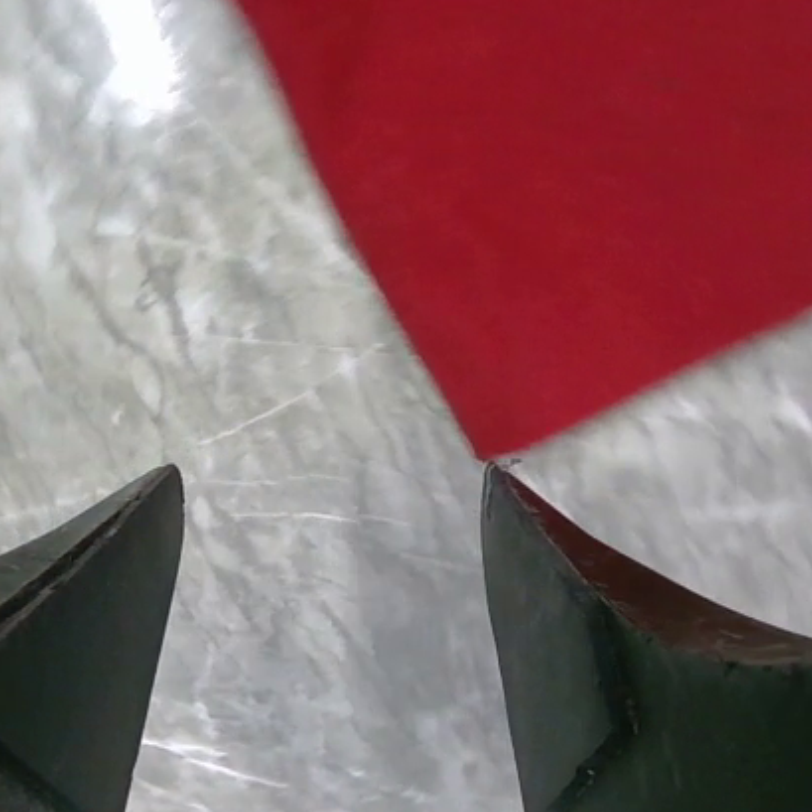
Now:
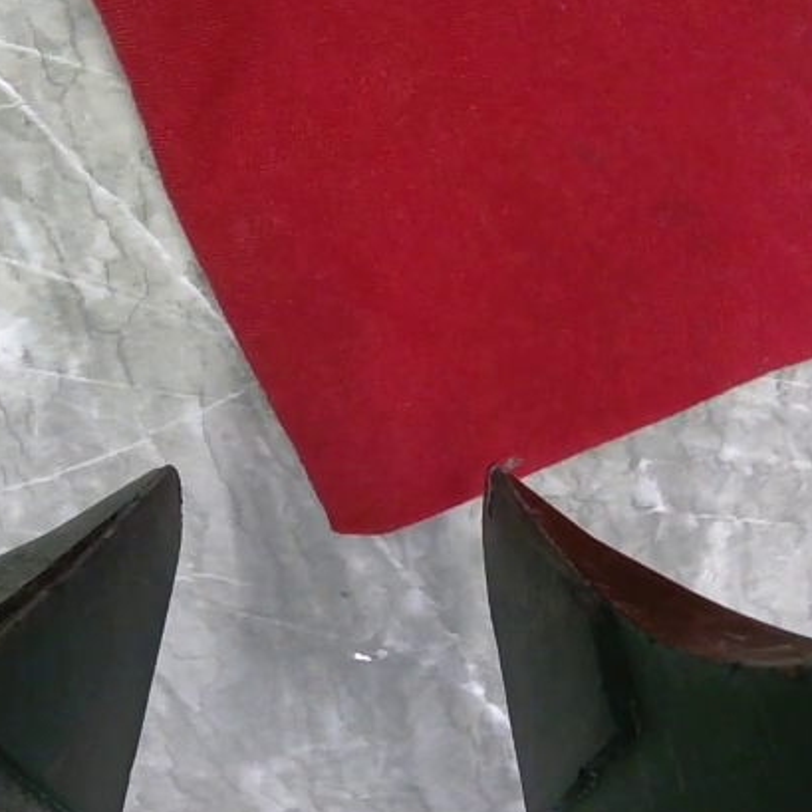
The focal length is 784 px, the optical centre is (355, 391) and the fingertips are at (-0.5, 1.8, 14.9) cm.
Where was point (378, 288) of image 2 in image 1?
[491, 226]
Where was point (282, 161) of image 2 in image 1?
[401, 126]
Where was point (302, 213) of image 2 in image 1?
[421, 167]
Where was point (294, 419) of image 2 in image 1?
[434, 356]
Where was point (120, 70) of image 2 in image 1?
[273, 82]
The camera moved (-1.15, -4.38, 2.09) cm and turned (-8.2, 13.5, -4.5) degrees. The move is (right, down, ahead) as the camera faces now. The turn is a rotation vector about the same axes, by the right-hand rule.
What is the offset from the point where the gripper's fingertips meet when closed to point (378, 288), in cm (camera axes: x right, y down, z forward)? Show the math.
Match in image 1: (491, 226)
Lens distortion: small
Corrected for the turn = (491, 226) rotated by (8.2, -13.5, 4.5) degrees = (324, 112)
Parallax in y = 112 − 288 = -176 px
Pixels from centre = 112 − 391 = -279 px
Depth = (focal length × move down − pixels from centre × move ahead) ÷ parallax = (784 × (-4.38) − (-279) × 2.09) ÷ (-176) = (-3433.92 − (-583.11)) ÷ (-176) = -2850.81 ÷ (-176) = 16.2 cm
Right of the camera = (x − centre x) × depth ÷ focal length = (378 − 355) × 16.2 ÷ 784 = 0.5 cm
Down from the camera = (y − centre y) × depth ÷ focal length = (288 − 391) × 16.2 ÷ 784 = -2.1 cm
Offset = (right, down, depth) − fingertips = (0.5, -2.1, 16.2) − (-0.5, 1.8, 14.9) = (1.0, -3.9, 1.3) cm
Between the fingers? no
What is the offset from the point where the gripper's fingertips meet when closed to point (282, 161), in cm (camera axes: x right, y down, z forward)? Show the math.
Match in image 1: (401, 126)
Lens distortion: small
Corrected for the turn = (401, 126) rotated by (8.2, -13.5, 4.5) degrees = (239, -13)
Parallax in y = -13 − 161 = -174 px
Pixels from centre = -13 − 391 = -404 px
Depth = (focal length × move down − pixels from centre × move ahead) ÷ parallax = (784 × (-4.38) − (-404) × 2.09) ÷ (-174) = (-3433.92 − (-844.36)) ÷ (-174) = -2589.56 ÷ (-174) = 14.9 cm
Right of the camera = (x − centre x) × depth ÷ focal length = (282 − 355) × 14.9 ÷ 784 = -1.4 cm
Down from the camera = (y − centre y) × depth ÷ focal length = (161 − 391) × 14.9 ÷ 784 = -4.4 cm
Offset = (right, down, depth) − fingertips = (-1.4, -4.4, 14.9) − (-0.5, 1.8, 14.9) = (-0.9, -6.2, 0.0) cm
Between the fingers? no
